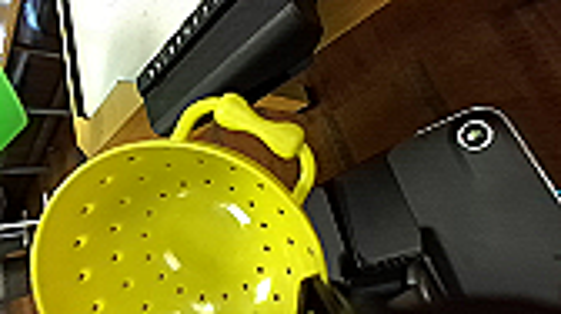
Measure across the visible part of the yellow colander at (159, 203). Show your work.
Actual size: about 13.3 cm
Edge pixels: (51, 203), (302, 203)
Size in the image = 302 - 51 = 251 px
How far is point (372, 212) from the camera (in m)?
0.707
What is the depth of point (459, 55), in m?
0.817
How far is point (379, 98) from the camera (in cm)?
95.9
